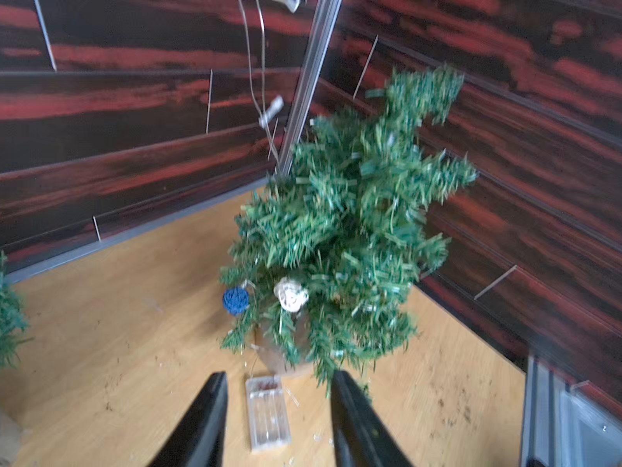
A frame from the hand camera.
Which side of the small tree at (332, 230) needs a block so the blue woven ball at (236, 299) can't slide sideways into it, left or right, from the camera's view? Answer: Left.
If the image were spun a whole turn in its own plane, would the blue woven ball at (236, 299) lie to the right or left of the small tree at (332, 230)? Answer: Left.
